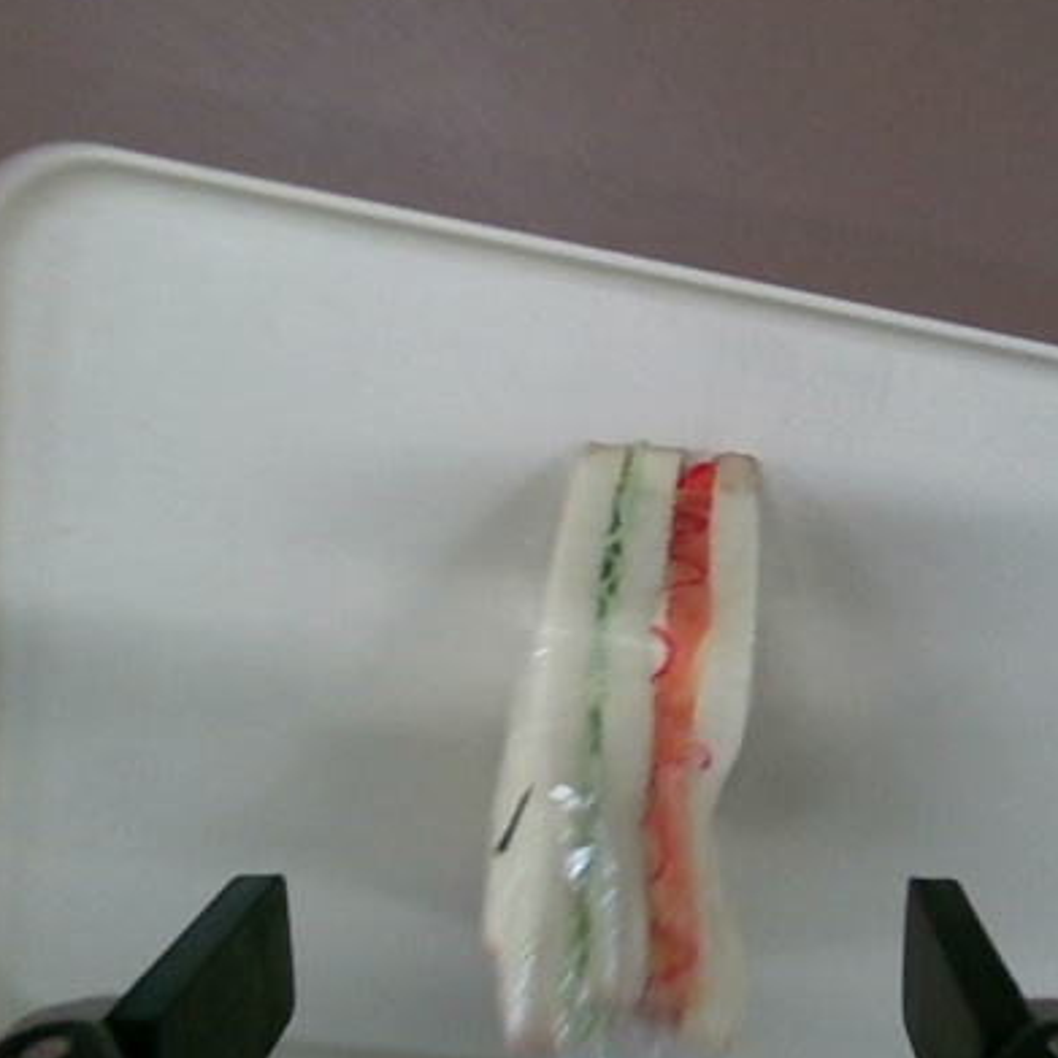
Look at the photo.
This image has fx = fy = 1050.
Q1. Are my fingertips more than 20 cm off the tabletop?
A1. No.

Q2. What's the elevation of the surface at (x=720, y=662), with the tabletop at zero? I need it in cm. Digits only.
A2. 7.0

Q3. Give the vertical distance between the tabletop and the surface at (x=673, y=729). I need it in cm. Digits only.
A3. 7.7

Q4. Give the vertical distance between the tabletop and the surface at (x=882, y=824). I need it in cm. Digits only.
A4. 0.0

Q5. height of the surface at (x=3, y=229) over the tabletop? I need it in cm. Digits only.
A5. 0.0

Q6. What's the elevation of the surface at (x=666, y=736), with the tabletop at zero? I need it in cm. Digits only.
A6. 7.7

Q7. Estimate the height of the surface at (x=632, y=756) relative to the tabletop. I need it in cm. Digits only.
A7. 7.9

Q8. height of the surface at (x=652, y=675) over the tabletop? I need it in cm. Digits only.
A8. 7.3

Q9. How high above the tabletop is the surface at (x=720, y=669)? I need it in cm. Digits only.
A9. 7.0

